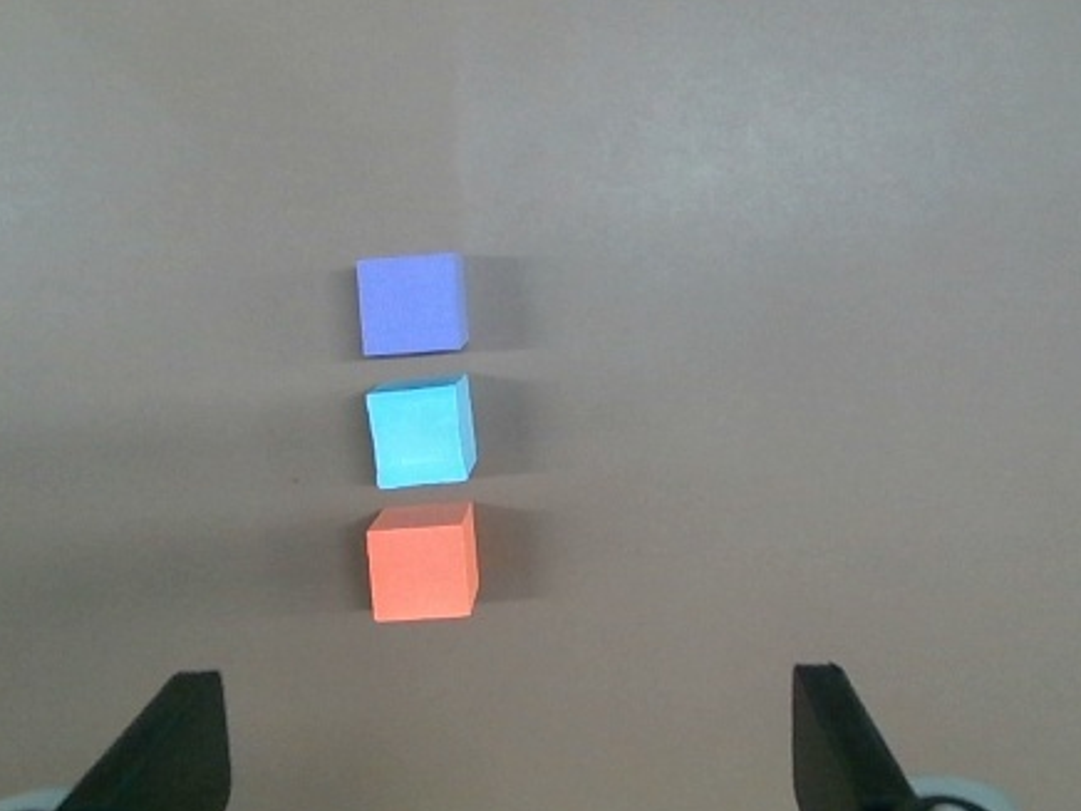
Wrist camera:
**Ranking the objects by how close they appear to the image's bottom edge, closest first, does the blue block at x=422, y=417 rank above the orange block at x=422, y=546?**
no

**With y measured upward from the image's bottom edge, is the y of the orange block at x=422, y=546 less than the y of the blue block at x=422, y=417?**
yes

